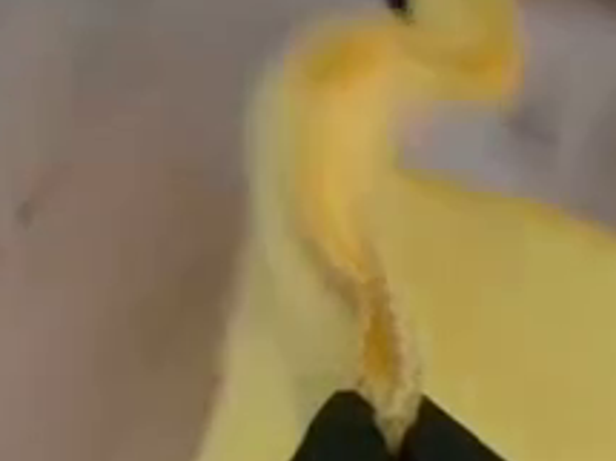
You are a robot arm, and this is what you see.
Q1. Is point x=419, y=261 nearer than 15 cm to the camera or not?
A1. Nope.

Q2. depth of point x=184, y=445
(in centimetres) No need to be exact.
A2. 20 cm.

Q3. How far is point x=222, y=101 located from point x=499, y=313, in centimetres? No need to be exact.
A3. 11 cm.

